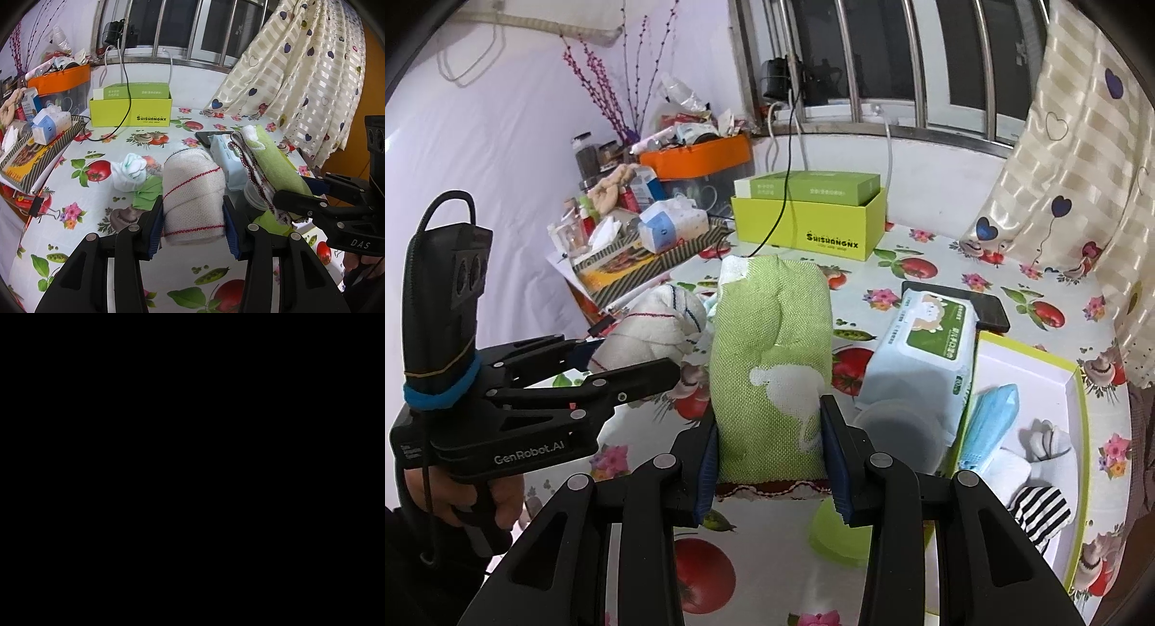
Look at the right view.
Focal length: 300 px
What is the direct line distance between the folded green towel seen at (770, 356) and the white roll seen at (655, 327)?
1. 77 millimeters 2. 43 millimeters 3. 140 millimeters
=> 1
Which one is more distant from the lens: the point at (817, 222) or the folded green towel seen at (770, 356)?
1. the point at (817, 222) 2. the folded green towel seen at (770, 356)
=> 1
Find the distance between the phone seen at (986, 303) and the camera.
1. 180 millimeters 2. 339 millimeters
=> 2
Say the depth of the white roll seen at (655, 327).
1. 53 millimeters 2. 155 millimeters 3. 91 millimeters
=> 2
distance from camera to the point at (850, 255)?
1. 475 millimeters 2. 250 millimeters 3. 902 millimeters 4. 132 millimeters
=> 1
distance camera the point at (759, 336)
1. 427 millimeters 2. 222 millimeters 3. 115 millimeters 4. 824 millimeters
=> 3
